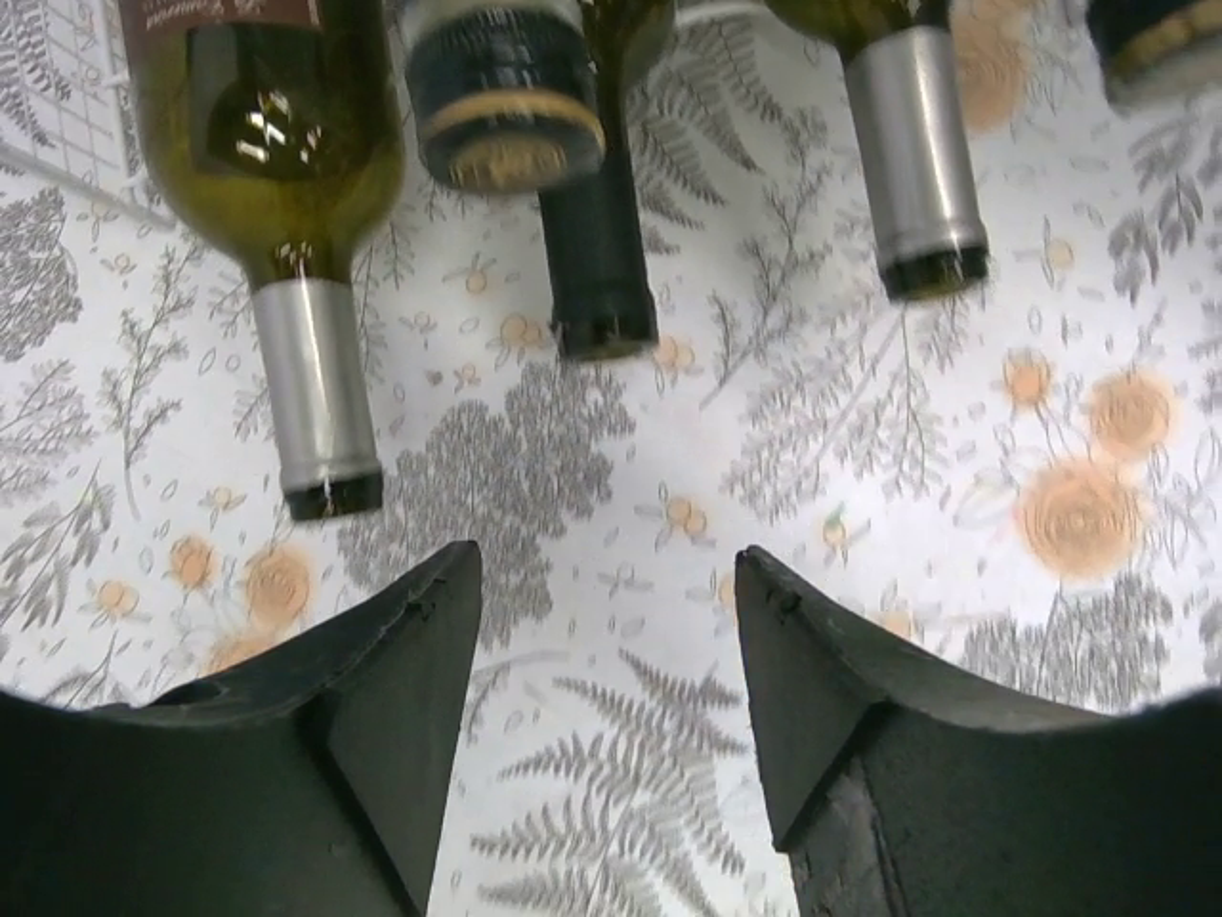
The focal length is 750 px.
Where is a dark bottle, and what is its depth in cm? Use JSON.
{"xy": [1156, 46], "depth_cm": 10.6}
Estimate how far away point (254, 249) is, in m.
0.211
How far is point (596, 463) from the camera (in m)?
0.290
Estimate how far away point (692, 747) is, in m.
0.283
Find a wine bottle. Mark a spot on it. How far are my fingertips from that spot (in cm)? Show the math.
Where the fingertips would meet: pixel (604, 562), depth: about 14.9 cm
Wine bottle: pixel (499, 71), depth: about 10.5 cm
Forward = object depth - fingertip depth = 10.5 - 14.9 = -4.4 cm
Right of the fingertips: about -1.4 cm
Down from the fingertips: about -7.5 cm
Total distance = sqrt(forward^2 + right^2 + down^2) = sqrt((-4.4)^2 + (-1.4)^2 + (-7.5)^2) = 8.8 cm
